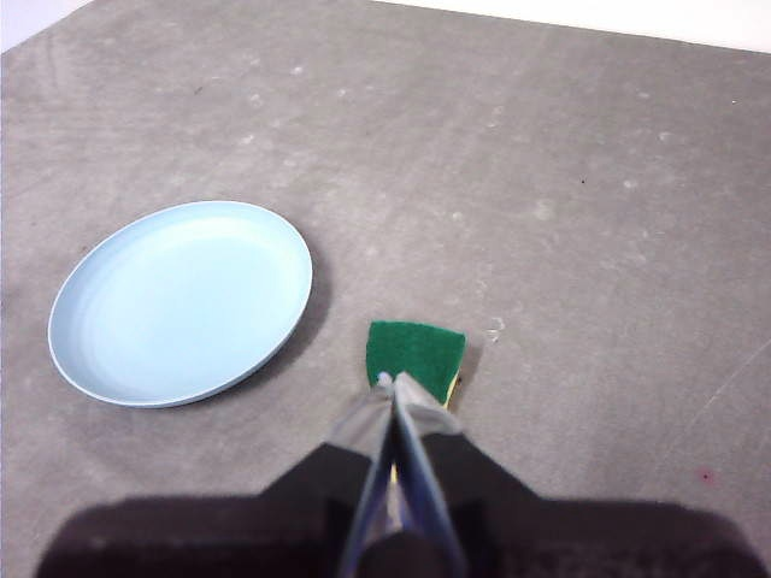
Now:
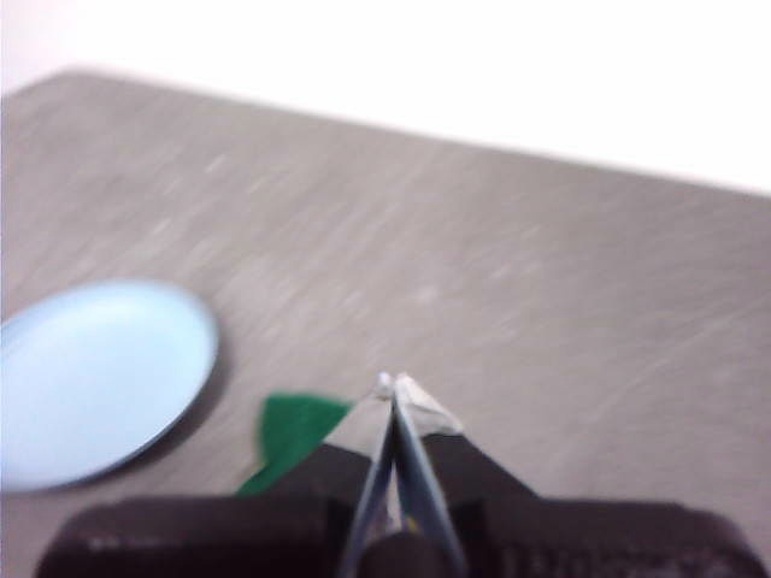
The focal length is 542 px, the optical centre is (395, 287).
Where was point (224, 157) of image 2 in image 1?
[308, 60]
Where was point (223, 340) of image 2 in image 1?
[321, 261]
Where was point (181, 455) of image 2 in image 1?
[287, 381]
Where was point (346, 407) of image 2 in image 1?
[461, 339]
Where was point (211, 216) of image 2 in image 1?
[299, 126]
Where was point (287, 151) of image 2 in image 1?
[375, 50]
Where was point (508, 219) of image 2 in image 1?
[636, 121]
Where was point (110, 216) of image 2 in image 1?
[196, 129]
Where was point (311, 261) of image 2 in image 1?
[409, 175]
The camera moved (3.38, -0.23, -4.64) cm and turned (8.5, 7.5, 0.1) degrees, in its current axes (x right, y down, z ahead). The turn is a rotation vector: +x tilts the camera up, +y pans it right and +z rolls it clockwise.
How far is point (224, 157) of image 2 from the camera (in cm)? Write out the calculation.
Match in image 1: (308, 60)
Lens distortion: small
Corrected for the turn = (308, 60) rotated by (-8.5, -7.5, -0.1) degrees = (239, 145)
Disparity in x = 239 - 224 = 15 px
Pixels from centre = 239 - 395 = -156 px
Depth = (focal length × move right - pixels from centre × move ahead) / disparity = (542 × 3.38 - (-156) × (-4.64)) / 15 = (1831.96 - 723.84) / 15 = 1108.12 / 15 = 73.9 cm
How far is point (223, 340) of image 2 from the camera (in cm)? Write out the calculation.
Match in image 1: (321, 261)
Lens distortion: small
Corrected for the turn = (321, 261) rotated by (-8.5, -7.5, -0.1) degrees = (246, 342)
Disparity in x = 246 - 223 = 23 px
Pixels from centre = 246 - 395 = -149 px
Depth = (focal length × move right - pixels from centre × move ahead) / disparity = (542 × 3.38 - (-149) × (-4.64)) / 23 = (1831.96 - 691.36) / 23 = 1140.6 / 23 = 49.6 cm
